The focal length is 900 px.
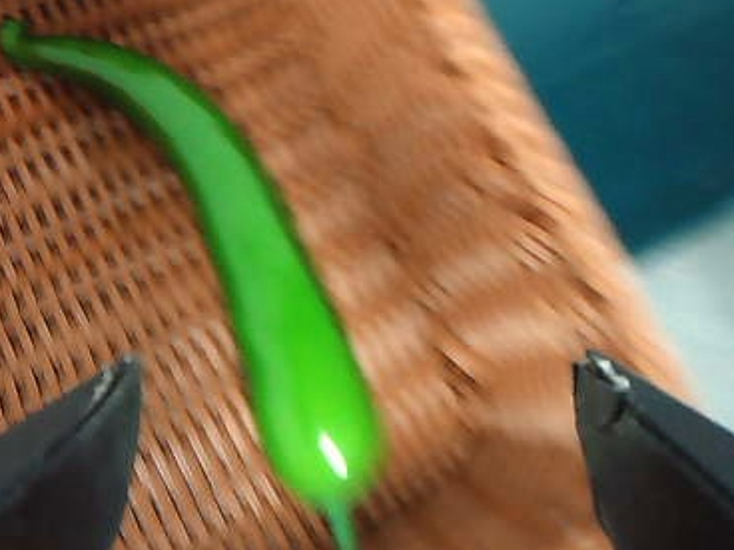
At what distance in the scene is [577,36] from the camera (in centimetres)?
29.9

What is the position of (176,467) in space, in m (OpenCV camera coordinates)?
(-0.051, 0.052, 0.249)

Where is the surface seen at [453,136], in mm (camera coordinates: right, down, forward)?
(23, -37, 240)

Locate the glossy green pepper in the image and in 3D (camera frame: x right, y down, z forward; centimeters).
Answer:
(258,250), at (-2.8, -0.6, 23.1)

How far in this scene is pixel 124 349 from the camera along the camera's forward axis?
0.254 m

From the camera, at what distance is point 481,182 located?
9.35 inches

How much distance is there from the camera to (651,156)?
0.963 feet

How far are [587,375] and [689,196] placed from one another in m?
0.182

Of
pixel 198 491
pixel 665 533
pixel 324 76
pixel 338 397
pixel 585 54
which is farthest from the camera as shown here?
pixel 585 54

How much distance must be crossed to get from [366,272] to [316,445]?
0.199 feet

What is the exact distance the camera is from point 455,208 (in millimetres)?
247

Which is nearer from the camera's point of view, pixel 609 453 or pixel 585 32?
pixel 609 453

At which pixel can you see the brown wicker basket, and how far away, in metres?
[467,224], 0.246 metres

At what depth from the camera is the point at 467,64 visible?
229mm

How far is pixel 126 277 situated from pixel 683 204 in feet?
0.573

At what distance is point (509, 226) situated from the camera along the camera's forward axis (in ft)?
0.770

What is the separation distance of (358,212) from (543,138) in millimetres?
65

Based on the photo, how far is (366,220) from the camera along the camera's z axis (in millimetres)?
267

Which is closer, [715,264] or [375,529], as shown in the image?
[375,529]
